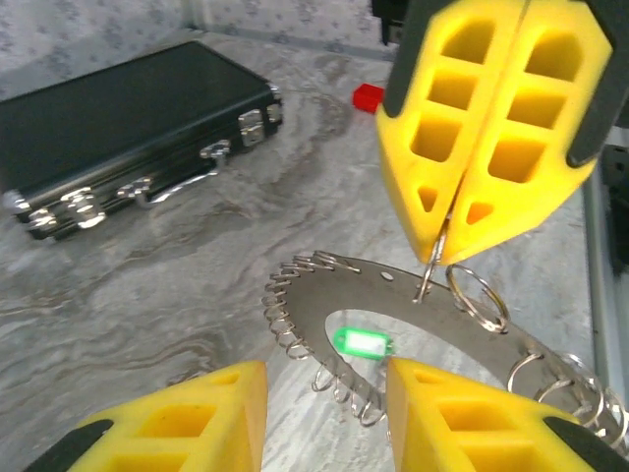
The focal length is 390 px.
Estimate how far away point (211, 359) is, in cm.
30.4
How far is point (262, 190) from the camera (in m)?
0.433
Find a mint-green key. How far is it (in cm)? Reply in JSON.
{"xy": [361, 342], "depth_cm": 31.0}
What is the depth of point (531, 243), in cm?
37.8
